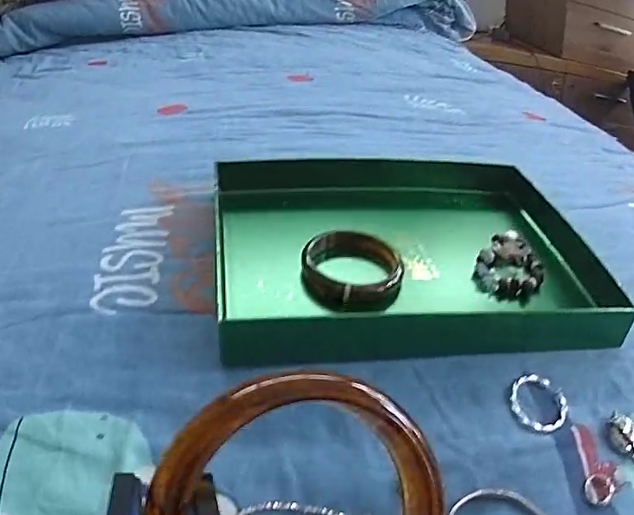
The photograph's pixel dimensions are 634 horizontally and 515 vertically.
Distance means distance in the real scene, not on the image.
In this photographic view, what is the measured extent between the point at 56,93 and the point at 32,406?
72.0cm

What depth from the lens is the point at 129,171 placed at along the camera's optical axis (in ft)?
1.740

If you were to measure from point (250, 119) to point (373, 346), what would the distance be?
1.462 ft

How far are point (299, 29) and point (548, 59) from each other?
94.6 cm

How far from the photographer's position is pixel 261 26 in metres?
1.300

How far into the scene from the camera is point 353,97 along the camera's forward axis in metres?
0.785

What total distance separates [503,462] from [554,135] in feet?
2.030

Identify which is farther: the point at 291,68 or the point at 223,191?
the point at 291,68

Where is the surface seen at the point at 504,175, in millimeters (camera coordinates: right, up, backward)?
(193, 86, -517)

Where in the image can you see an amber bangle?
(309, 457)

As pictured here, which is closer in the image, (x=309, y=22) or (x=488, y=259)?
(x=488, y=259)

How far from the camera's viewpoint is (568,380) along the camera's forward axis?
1.058 ft

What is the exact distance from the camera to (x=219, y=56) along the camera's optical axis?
0.991 meters

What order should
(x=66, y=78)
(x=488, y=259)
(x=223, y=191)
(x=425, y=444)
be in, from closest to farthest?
1. (x=425, y=444)
2. (x=488, y=259)
3. (x=223, y=191)
4. (x=66, y=78)

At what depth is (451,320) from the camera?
31.5 cm

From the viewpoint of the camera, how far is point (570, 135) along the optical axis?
762 millimetres

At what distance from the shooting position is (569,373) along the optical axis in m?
0.328

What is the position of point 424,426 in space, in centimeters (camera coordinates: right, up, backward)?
(6.3, -9.1, -28.5)
